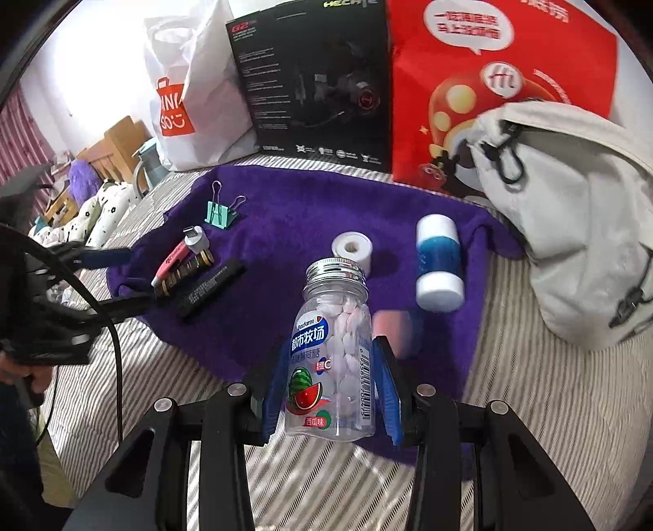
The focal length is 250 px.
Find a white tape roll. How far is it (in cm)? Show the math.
Location: (352, 251)
Opposite edges: (336, 237), (371, 259)
Apparent span = sqrt((371 - 336)^2 + (259 - 237)^2) = 41 px
Real span: about 3.3 cm
Depth = focal length * real span / apparent span = 250 * 3.3 / 41 = 20.1 cm
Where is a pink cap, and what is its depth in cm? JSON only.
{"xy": [394, 331], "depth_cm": 16.1}
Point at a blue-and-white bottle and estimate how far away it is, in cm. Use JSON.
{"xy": [439, 262], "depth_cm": 17.0}
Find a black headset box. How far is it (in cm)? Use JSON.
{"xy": [314, 82], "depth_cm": 22.6}
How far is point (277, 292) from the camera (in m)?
0.21
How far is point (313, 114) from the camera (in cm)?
26.6
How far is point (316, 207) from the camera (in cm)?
26.0
